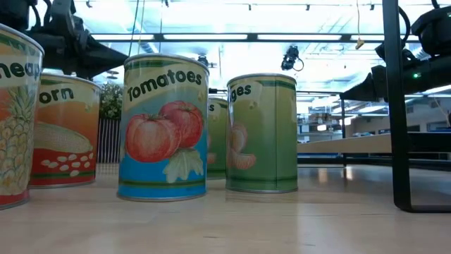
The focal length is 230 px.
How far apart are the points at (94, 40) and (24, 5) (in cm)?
11.3
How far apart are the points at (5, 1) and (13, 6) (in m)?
0.010
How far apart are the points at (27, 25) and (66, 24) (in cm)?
13.0
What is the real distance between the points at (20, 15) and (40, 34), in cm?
4.4
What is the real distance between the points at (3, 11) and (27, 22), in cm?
3.3
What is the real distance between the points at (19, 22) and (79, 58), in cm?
10.1
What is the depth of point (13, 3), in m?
0.358
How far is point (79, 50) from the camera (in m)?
0.377
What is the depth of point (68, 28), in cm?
32.7
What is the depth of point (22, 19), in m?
0.373
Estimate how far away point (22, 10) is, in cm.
36.9
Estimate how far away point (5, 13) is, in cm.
35.6
